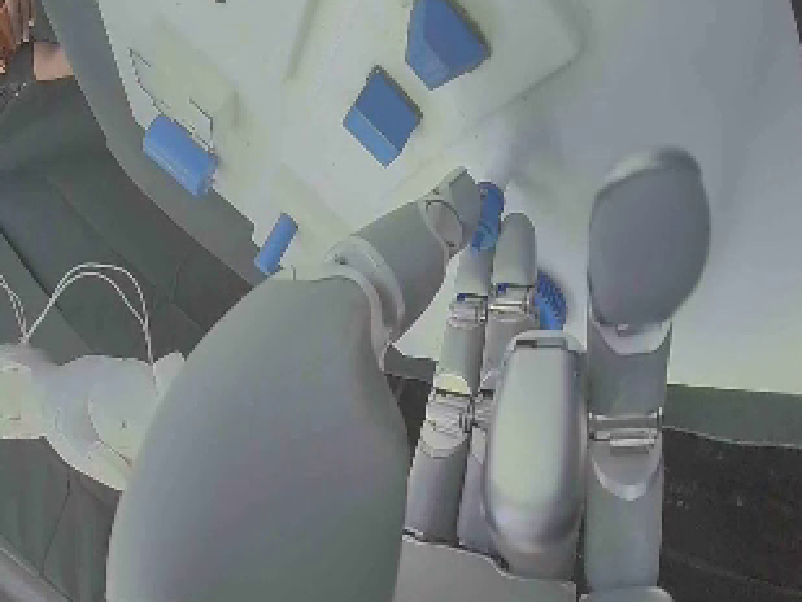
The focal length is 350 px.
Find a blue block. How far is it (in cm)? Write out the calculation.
Pixel: (442, 42)
Edges: (413, 10), (464, 73)
Apparent size = √((464 - 413)² + (73 - 10)²) = 81 px
Physical size ≈ 1.9 cm
Depth = focal length · physical size / apparent size = 350 · 1.9 / 81 = 8.2 cm
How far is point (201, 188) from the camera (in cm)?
26.7
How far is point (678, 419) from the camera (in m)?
0.178
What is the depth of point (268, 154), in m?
0.211
